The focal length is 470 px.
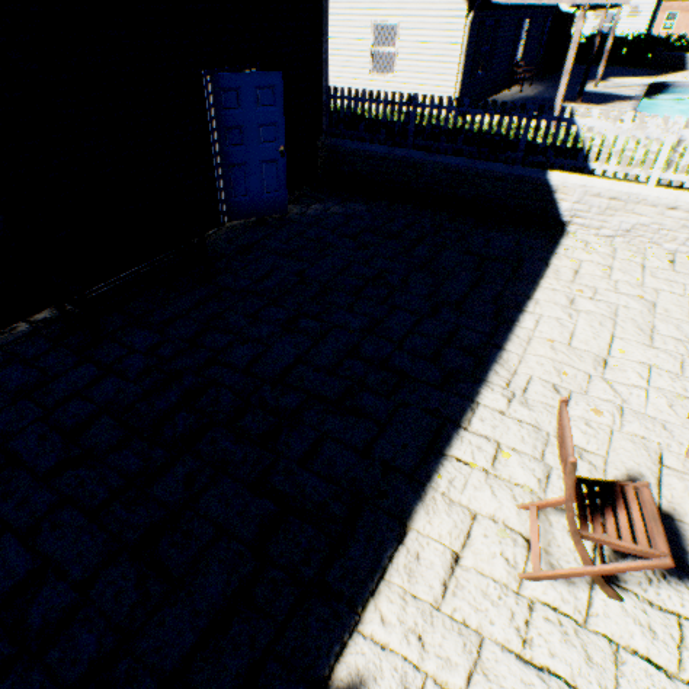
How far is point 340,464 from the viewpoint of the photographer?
12.5 feet

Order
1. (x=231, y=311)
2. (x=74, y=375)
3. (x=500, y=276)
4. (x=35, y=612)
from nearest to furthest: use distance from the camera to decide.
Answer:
(x=35, y=612), (x=74, y=375), (x=231, y=311), (x=500, y=276)

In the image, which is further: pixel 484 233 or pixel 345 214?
pixel 345 214

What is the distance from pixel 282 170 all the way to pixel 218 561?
21.0 feet

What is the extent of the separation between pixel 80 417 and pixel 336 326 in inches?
110

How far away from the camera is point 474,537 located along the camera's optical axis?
336 centimetres

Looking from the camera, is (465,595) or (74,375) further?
(74,375)

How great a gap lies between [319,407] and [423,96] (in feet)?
31.5

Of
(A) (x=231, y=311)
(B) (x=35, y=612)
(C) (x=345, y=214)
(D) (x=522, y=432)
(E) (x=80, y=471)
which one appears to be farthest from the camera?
(C) (x=345, y=214)

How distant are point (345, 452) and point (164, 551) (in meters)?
1.55

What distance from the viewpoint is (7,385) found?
4.41 metres

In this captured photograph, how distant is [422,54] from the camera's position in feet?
49.2

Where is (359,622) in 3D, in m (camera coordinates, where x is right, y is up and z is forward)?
(0.09, -1.70, 2.86)

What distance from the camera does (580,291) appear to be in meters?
6.28

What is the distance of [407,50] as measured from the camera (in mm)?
15135

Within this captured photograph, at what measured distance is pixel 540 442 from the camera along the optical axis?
4106 millimetres

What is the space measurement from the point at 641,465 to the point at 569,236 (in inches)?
191

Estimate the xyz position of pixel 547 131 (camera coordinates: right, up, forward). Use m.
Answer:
(4.35, 4.60, 10.27)

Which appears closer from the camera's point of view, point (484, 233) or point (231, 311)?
point (231, 311)

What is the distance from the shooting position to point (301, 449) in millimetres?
3927

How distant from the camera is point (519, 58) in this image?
20579 mm

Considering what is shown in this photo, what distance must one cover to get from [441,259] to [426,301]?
128cm

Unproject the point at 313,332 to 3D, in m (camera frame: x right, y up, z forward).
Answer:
(-0.37, 0.14, 5.33)
